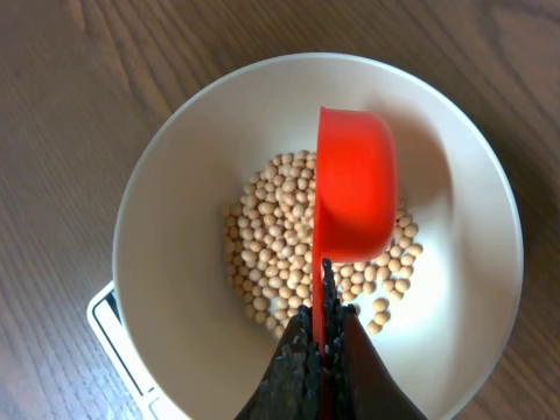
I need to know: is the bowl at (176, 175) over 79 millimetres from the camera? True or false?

True

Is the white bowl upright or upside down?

Upright

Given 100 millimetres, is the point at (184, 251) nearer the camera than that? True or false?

False

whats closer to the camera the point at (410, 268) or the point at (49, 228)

The point at (410, 268)

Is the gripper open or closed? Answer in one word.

Closed

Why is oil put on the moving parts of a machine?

Oil reduces friction and wear between the parts.

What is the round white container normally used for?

Holding food

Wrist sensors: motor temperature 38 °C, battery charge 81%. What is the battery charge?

81%

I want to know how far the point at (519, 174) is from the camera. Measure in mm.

235 millimetres

